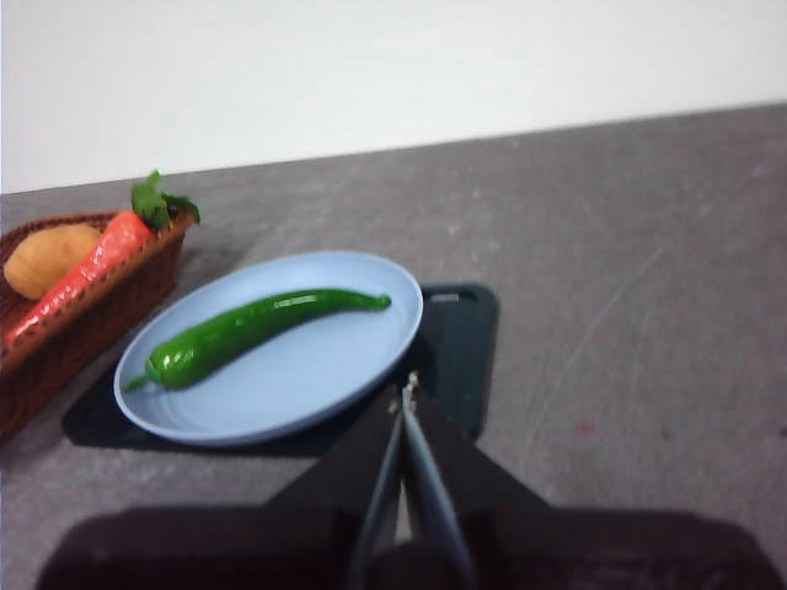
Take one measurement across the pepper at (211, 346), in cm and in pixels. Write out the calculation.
Physical size ≈ 15.2 cm
Edge pixels: (132, 378), (352, 291)
Size in pixels = √((352 − 132)² + (378 − 291)²) = 237 px
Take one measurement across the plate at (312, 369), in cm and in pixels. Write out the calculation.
Physical size ≈ 19.2 cm
Edge pixels: (117, 400), (422, 299)
Size in pixels = √((422 − 117)² + (400 − 299)²) = 321 px
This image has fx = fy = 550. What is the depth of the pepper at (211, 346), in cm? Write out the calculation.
Depth = focal length × physical size ÷ size in pixels = 550 × 15.2 ÷ 237 = 35.3 cm
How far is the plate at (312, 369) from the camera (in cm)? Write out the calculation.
Depth = focal length × physical size ÷ size in pixels = 550 × 19.2 ÷ 321 = 32.9 cm
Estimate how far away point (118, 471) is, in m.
0.318
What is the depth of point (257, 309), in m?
0.388
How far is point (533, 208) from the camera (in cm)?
51.3
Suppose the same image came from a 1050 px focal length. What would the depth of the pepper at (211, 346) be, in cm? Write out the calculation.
Depth = focal length × physical size ÷ size in pixels = 1050 × 15.2 ÷ 237 = 67.3 cm
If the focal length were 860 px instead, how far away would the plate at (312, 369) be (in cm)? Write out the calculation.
Depth = focal length × physical size ÷ size in pixels = 860 × 19.2 ÷ 321 = 51.4 cm
